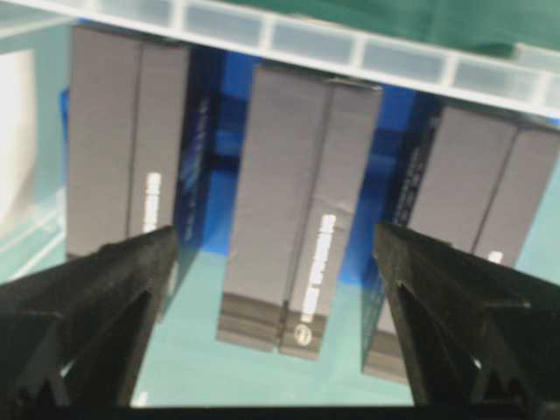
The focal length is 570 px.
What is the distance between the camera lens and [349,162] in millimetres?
248

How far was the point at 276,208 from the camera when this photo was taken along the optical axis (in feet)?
0.858

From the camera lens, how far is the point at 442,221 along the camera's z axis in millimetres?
255

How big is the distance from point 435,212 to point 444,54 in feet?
0.296

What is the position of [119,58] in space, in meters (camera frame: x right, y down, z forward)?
(-0.068, -0.069, 0.245)

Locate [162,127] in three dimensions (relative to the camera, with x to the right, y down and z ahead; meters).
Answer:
(-0.051, -0.041, 0.255)

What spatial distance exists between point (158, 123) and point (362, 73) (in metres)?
0.107

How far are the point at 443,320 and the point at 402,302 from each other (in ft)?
0.087

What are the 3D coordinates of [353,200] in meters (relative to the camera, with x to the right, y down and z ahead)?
(0.035, -0.008, 0.255)

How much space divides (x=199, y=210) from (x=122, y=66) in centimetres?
11.7

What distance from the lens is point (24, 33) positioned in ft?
0.913

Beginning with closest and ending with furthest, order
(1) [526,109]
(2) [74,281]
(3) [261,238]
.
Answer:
(2) [74,281], (1) [526,109], (3) [261,238]

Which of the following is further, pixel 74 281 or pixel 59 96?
pixel 59 96

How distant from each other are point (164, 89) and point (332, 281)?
118 mm

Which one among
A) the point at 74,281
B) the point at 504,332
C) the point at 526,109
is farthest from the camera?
the point at 526,109

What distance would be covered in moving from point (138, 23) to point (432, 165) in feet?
0.438

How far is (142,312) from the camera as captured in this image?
13.0 centimetres

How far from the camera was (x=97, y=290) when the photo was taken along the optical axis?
0.102 meters

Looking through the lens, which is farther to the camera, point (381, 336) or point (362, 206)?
point (362, 206)

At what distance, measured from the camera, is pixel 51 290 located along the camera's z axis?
3.92 inches

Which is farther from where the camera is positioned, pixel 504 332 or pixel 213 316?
pixel 213 316

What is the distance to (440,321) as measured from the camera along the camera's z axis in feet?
0.350

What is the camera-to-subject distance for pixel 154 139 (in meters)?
0.257
